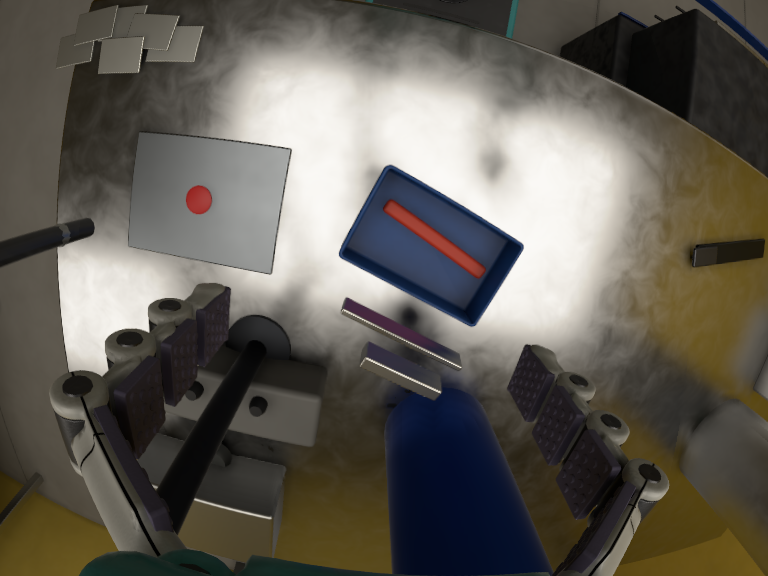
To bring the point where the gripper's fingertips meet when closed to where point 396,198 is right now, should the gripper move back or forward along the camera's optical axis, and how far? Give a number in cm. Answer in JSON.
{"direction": "forward", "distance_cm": 39.7}

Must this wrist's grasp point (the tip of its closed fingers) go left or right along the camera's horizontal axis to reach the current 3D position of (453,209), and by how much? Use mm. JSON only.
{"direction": "right", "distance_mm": 103}

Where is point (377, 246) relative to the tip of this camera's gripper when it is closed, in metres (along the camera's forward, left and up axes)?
(0.416, 0.007, 0.081)

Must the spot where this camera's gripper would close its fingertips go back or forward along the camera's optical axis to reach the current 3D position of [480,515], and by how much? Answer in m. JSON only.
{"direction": "forward", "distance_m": 0.225}

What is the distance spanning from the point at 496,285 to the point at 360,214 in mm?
214

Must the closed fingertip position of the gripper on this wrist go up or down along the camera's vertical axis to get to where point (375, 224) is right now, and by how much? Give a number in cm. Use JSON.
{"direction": "up", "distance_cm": 11.2}

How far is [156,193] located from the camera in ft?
1.717

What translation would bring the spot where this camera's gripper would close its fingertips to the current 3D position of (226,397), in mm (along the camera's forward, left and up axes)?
(285, 188, -111)

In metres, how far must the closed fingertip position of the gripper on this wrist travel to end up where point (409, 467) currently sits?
0.411

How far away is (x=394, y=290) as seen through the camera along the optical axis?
0.590 m

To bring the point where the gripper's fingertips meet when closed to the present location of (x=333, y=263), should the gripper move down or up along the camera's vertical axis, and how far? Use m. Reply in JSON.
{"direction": "up", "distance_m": 0.057}

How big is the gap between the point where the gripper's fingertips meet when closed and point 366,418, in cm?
55.1

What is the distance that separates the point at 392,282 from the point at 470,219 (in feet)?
0.497

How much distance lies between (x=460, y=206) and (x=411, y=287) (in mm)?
135

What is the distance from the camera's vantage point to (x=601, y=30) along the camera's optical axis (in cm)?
91.3

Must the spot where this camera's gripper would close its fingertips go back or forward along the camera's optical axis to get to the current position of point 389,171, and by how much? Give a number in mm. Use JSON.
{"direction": "forward", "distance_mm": 384}

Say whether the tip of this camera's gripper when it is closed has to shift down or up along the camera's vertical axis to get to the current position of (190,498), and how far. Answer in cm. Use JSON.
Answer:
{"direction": "down", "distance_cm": 17.1}

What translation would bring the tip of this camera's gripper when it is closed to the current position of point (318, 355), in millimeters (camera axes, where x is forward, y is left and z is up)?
(470, 103, -88)

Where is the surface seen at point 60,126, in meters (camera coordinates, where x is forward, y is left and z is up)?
(1.209, 1.439, 0.718)

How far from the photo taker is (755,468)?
0.512 m
